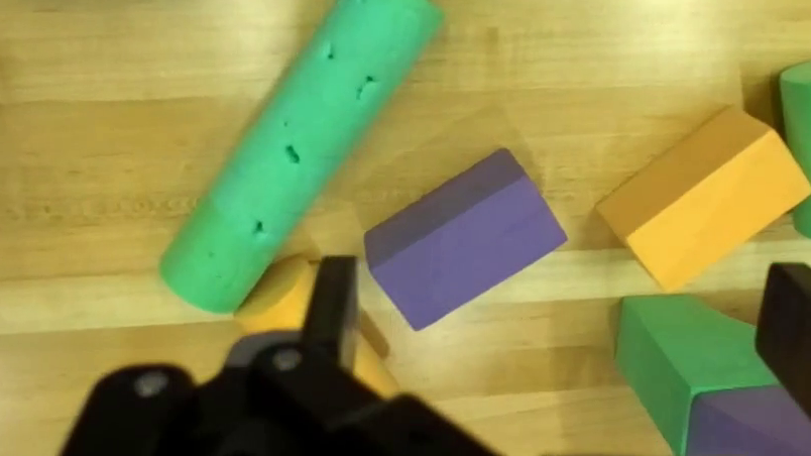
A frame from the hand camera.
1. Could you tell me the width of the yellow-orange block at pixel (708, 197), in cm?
About 5.0 cm across.
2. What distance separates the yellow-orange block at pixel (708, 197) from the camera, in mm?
301 mm from the camera.
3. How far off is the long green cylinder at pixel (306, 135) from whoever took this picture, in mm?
Estimated at 275 mm.
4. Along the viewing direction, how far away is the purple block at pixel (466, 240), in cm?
I'd estimate 29.5 cm.
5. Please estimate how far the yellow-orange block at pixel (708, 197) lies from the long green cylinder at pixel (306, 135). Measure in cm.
Estimated: 16.3 cm.
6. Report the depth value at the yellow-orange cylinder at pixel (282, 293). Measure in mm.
303 mm.
